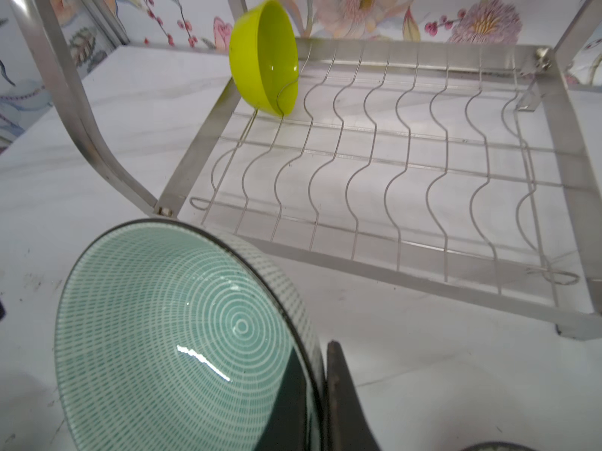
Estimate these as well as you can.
- Give the depth of the spot at pixel <481, 239> relative to the camera. Tell me briefly.
- Measured from the camera, the spot at pixel <481, 239> is 241 millimeters away.
- For this image, determine the depth of the spot at pixel <381, 247>. Tell me briefly.
- The spot at pixel <381, 247> has a depth from the camera of 254 millimeters.
- Compute the depth of the spot at pixel <51, 46> in camera coordinates. Tell me briefly.
- The camera is separated from the spot at pixel <51, 46> by 150 millimeters.
